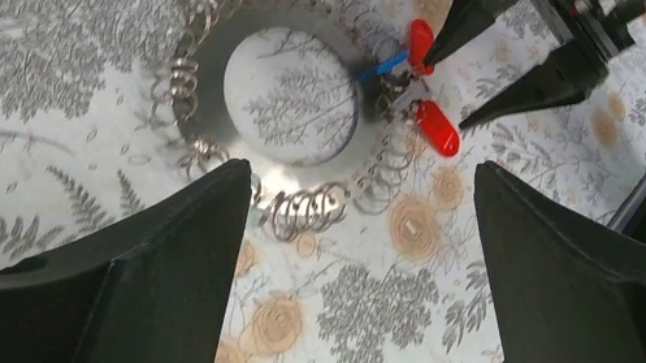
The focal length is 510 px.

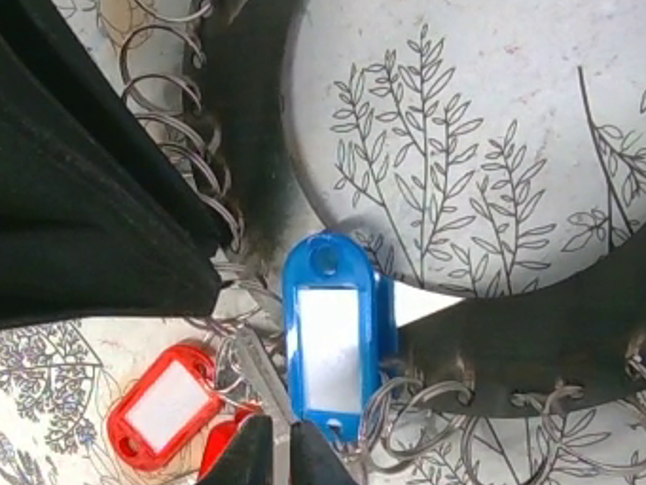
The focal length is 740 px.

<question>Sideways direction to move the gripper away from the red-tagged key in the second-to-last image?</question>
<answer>left</answer>
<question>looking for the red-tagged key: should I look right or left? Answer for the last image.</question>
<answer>left</answer>
